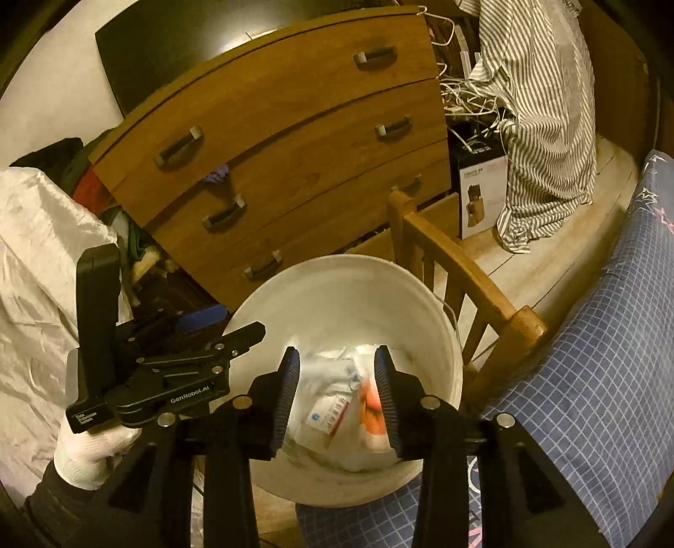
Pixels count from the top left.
| the surface at <538, 176> rearward offset from the surface at <365, 110> (inches) | 8.4 |
| camera depth of the surface at <390, 108> (inches) | 18.1 |
| distance from camera to the surface at <365, 240> (inches) | 28.6 |
| depth to the surface at <488, 171> (inches) | 25.9 |
| the surface at <522, 158> camera distance (inches) | 24.1 |
| distance between the surface at <522, 158> and the surface at <365, 110> (inches) | 22.7 |
| spatial distance the surface at <390, 108> to the surface at <538, 176> (inches) | 25.3 |
| the surface at <284, 131> depth from viewpoint (inches) | 16.6 |
